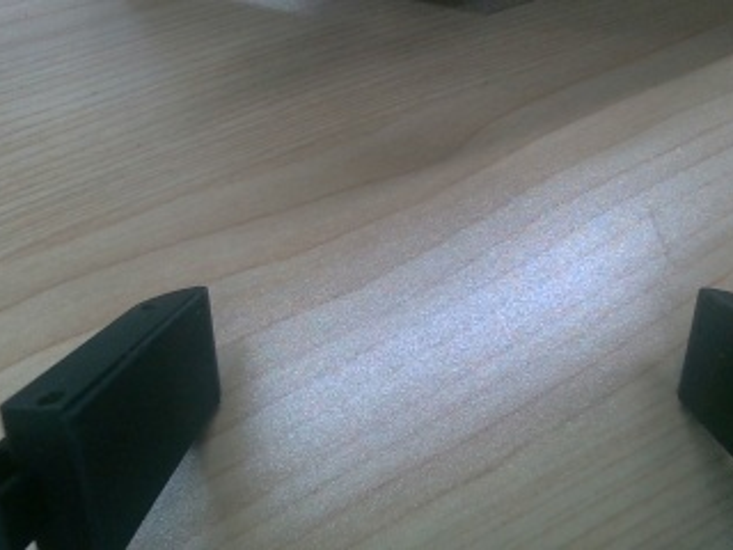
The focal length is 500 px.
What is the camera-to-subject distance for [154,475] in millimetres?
78

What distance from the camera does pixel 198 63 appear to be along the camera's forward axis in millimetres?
178

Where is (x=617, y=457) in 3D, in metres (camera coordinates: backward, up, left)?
(-0.108, -0.041, -0.057)

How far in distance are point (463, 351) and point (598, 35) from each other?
13.0 cm

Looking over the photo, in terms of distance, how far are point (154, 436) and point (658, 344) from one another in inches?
4.44

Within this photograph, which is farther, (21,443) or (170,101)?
(170,101)

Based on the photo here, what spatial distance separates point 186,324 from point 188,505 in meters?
0.034

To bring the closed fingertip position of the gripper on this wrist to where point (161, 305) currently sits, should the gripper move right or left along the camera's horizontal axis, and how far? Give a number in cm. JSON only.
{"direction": "left", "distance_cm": 5.4}

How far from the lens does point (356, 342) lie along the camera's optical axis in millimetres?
125

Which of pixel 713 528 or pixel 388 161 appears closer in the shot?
pixel 713 528

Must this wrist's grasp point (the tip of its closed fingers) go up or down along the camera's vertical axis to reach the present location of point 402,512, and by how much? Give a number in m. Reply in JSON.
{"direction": "down", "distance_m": 0.044}

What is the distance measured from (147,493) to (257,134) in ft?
0.371

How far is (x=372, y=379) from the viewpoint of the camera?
0.400ft

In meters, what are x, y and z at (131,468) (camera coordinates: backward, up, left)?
(-0.073, -0.028, 0.033)

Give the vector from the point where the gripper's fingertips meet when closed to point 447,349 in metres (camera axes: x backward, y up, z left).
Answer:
(-0.010, -0.011, -0.002)

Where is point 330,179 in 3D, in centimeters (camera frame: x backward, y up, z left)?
(-14.9, 2.8, 1.0)

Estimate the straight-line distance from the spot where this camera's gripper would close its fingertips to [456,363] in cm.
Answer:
1.7

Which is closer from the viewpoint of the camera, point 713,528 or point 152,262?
point 713,528

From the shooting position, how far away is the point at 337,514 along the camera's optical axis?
4.31 inches

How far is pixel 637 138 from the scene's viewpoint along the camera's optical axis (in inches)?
5.80

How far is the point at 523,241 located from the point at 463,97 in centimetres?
5.6

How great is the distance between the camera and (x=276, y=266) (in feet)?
0.447

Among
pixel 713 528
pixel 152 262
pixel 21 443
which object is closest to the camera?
pixel 21 443

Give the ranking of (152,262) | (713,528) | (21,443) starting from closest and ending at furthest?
(21,443) → (713,528) → (152,262)

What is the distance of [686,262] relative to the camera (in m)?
0.127

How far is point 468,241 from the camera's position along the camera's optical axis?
0.136m

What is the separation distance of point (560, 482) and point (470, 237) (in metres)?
0.065
